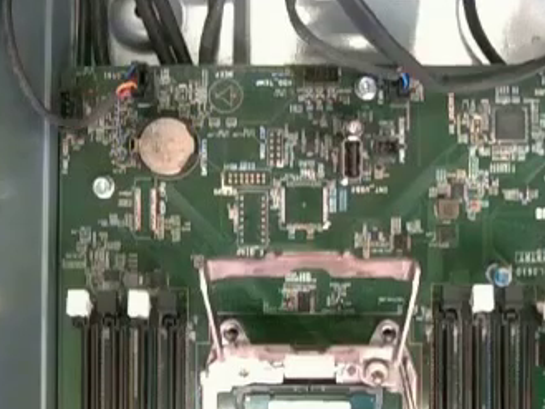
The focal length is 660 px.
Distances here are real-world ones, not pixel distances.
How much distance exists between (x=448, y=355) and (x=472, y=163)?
0.224 feet

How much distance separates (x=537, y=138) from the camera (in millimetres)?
232

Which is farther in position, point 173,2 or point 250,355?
point 173,2

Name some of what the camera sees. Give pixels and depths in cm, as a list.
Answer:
- cpu cover [305, 272]: 23.4 cm

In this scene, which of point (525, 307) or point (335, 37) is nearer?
point (525, 307)

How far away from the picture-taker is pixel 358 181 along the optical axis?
0.23m

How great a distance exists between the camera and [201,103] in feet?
0.78

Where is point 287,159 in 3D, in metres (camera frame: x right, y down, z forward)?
(0.005, -0.016, 0.236)

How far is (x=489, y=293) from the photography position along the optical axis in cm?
21.3

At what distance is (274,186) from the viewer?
0.24 m

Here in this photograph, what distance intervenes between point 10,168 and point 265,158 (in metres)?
0.09

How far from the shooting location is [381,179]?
234 millimetres

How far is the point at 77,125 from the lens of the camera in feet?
0.73

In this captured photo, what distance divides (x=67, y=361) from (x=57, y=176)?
6.6 centimetres

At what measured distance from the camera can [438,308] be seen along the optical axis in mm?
228

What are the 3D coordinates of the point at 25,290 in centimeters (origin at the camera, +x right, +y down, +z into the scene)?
(-8.1, 2.8, 21.9)

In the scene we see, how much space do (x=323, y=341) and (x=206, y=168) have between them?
75 mm
